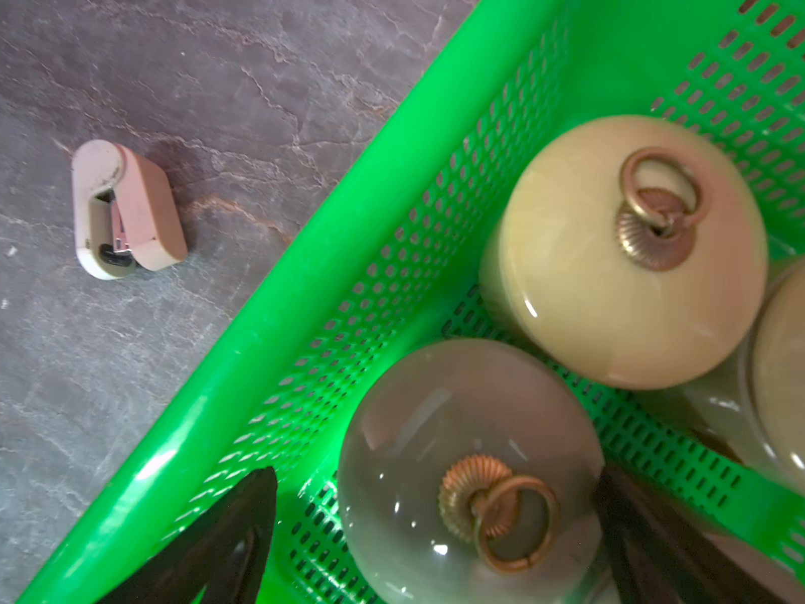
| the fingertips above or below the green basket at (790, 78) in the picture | below |
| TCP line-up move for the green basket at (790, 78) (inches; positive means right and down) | (+5.7, -4.0) |
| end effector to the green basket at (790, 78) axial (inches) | 3.9 |
